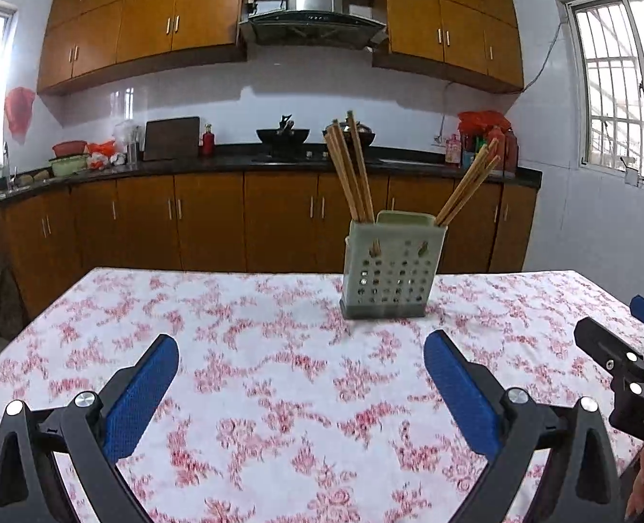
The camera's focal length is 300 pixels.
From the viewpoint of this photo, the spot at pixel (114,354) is 28 centimeters away.
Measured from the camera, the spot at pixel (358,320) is 41 centimeters away.
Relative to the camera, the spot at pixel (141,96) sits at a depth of 159 centimeters.
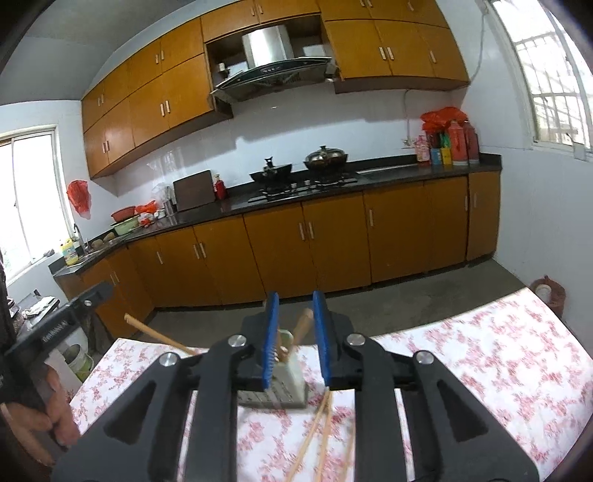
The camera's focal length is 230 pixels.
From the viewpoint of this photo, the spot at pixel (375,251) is 141 centimeters away.
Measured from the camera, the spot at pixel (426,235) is 134 centimeters away.
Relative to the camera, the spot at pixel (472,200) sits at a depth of 120 centimeters.
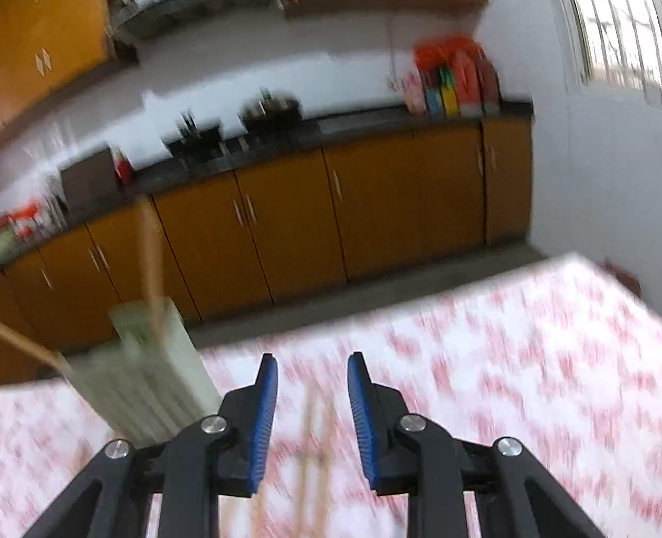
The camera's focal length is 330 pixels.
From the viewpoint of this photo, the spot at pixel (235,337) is 143 centimeters away.
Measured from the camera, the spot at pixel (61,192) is 148 centimeters away.
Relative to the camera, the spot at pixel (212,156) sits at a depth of 136 centimeters.
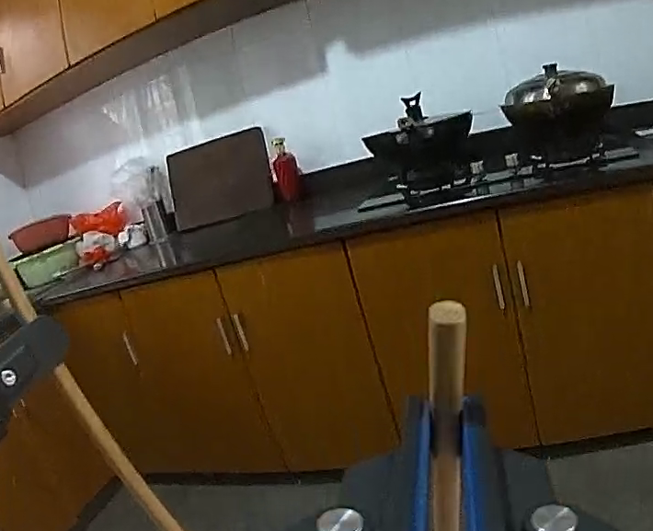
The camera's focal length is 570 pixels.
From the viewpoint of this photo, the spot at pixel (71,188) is 231 centimeters away.
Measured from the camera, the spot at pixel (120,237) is 213 centimeters away.
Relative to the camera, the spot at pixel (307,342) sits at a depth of 147 centimeters.
